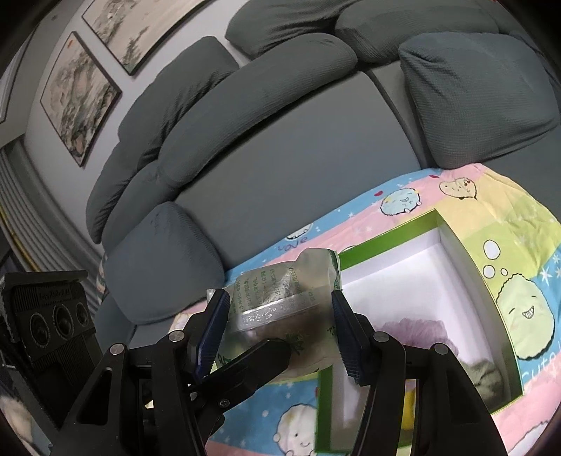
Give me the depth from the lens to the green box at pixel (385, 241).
28.6 centimetres
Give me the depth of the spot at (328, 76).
44.0 centimetres
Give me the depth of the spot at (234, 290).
11.4 centimetres
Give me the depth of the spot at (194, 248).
62.9 centimetres
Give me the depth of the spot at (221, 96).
50.5 centimetres
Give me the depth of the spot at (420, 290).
25.1 centimetres
